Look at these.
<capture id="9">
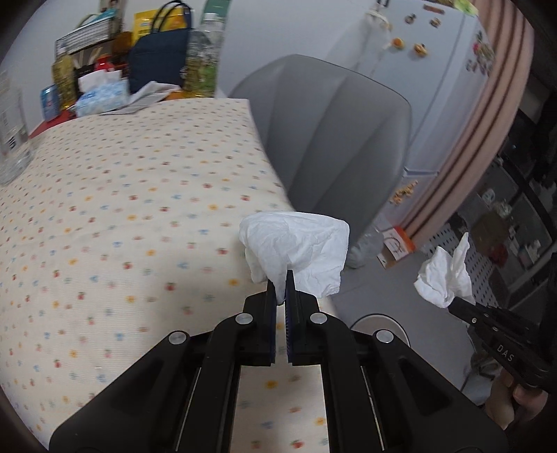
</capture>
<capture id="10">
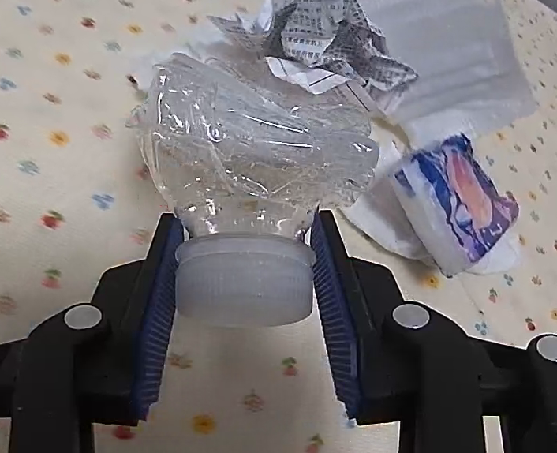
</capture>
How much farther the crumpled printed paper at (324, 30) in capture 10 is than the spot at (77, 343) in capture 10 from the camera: 6.0 centimeters.
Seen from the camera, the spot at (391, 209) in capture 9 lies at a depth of 102.9 centimeters.
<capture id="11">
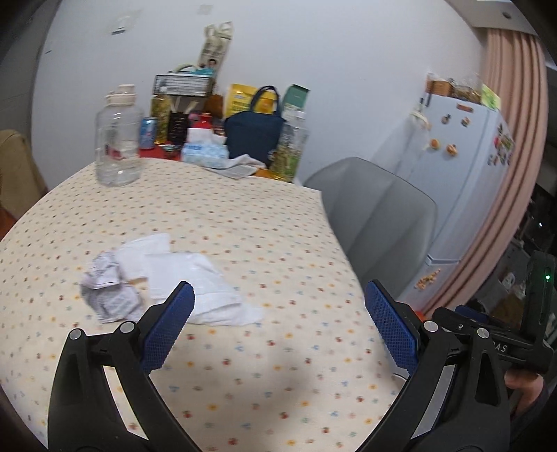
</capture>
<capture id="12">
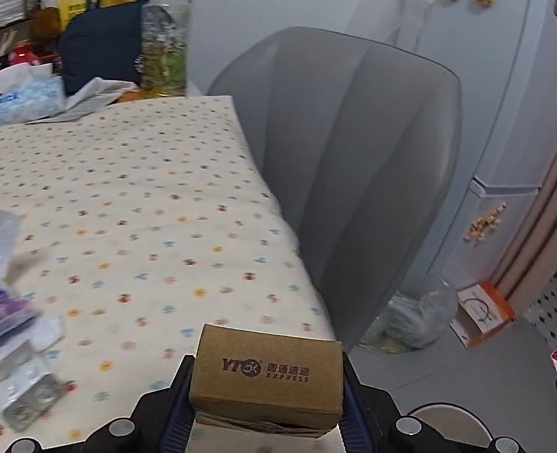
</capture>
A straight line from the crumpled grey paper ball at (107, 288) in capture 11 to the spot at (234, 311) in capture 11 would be 14.5 centimeters long.
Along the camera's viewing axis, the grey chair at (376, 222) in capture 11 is 63.2 centimeters out.
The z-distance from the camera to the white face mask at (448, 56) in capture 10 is 21.1 centimeters.
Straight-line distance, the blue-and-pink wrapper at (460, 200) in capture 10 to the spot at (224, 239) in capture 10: 12.9 centimeters.
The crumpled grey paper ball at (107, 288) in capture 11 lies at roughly 15.6 centimeters from the camera.
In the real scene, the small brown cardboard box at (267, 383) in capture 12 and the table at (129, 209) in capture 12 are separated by 24.9 centimeters, point to point.
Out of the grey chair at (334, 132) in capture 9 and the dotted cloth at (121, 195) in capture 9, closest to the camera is the dotted cloth.
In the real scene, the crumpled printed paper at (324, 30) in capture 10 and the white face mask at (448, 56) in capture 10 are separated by 10.5 centimeters, point to point.
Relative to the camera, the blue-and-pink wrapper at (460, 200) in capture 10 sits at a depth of 19.7 centimeters.
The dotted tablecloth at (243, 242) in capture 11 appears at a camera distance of 35.3 centimeters.
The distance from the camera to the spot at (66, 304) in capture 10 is 15.4 centimeters.
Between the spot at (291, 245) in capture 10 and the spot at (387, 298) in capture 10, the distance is 2.7 centimeters.
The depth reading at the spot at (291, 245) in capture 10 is 10.9 centimeters.
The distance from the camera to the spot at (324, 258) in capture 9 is 13.3 centimeters.
